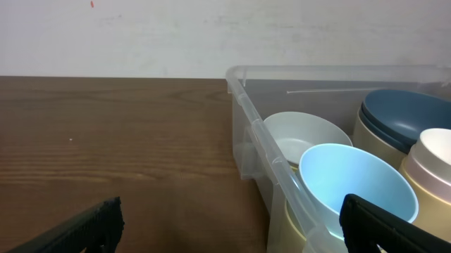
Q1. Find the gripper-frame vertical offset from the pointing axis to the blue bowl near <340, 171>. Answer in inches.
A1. 1.8 inches down

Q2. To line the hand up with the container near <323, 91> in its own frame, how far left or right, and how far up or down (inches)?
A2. 6.0 inches right and 1.4 inches down

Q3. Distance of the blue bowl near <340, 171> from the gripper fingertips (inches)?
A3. 5.4 inches

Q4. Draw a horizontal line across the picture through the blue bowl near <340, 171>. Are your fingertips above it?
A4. no

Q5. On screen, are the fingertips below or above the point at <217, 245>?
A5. above

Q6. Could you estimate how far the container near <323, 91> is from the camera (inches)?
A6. 14.1 inches

